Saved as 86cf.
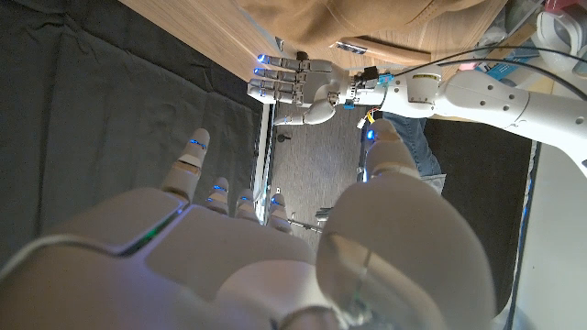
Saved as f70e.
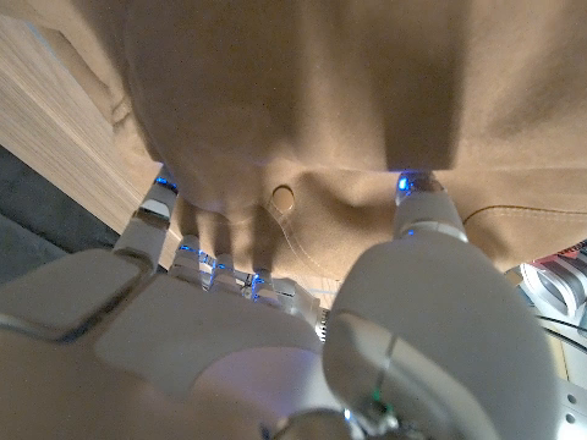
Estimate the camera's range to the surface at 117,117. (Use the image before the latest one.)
Somewhere near 579mm.

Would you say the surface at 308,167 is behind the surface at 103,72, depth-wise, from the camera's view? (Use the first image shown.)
Yes

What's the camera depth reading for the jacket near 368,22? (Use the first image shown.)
229mm.

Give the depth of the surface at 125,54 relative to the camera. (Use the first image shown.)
556mm.

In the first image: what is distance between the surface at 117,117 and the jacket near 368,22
It's about 677mm.

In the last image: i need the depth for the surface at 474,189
Close to 161mm.

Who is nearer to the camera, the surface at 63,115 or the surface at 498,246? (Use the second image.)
The surface at 498,246 is closest.

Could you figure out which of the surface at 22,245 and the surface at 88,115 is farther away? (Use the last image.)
That's the surface at 22,245.

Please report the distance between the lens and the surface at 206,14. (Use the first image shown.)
The surface at 206,14 sits about 464mm away.

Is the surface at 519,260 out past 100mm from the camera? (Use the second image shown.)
Yes

